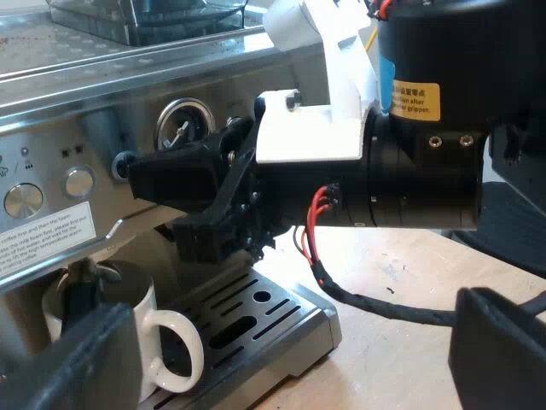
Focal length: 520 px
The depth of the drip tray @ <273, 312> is 515mm.
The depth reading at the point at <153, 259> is 480mm.
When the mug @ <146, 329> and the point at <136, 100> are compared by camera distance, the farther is the mug @ <146, 329>.
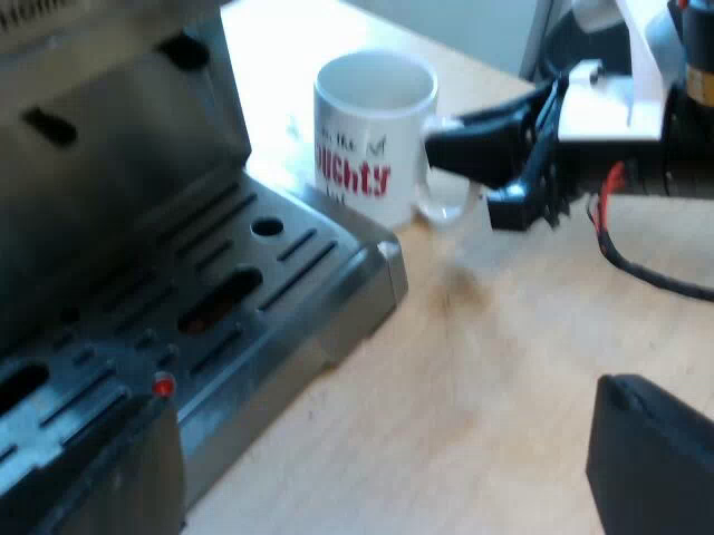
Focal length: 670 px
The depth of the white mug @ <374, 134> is 427mm.
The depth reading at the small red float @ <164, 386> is 319mm.
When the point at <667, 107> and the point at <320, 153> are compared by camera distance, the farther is the point at <320, 153>.
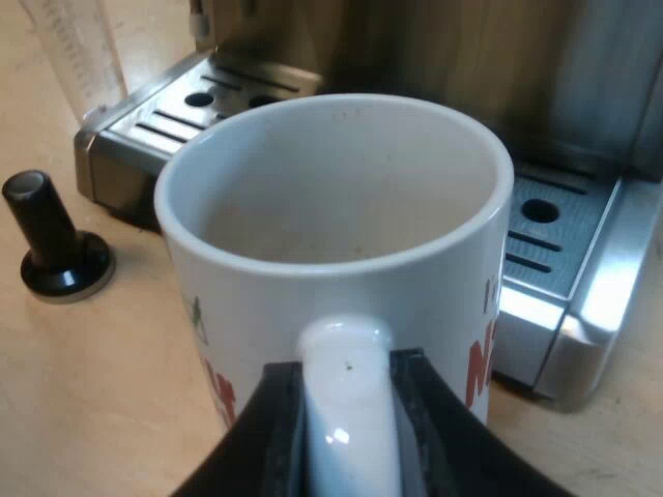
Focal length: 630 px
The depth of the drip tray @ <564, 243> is 308mm.
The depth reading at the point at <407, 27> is 355mm.
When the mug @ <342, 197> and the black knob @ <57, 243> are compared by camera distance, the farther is the black knob.
